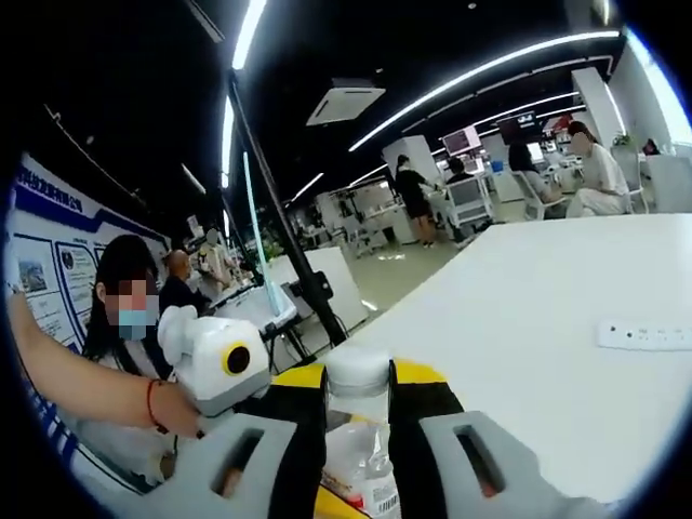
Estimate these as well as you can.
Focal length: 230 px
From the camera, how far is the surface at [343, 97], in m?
2.422 meters
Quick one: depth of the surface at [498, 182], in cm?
406.9 centimeters
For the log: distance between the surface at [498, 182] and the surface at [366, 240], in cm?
329.6 centimeters
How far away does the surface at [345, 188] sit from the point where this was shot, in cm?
523.3 centimeters
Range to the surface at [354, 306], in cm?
194.8 centimeters
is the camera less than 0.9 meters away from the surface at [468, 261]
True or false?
true
